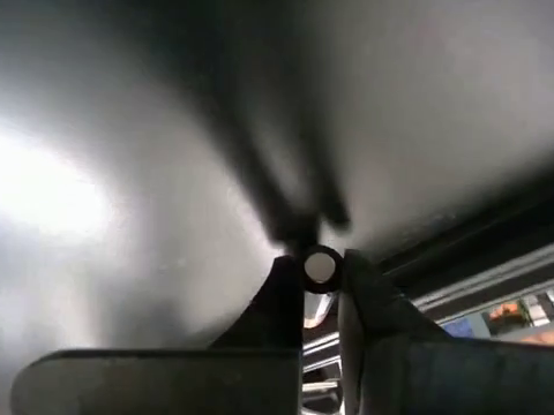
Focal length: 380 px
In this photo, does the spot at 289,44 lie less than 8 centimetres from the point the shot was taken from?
yep
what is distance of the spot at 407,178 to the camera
About 9.3 centimetres from the camera.
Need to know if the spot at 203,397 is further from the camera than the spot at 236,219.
nope
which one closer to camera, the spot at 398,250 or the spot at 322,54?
The closer one is the spot at 322,54.
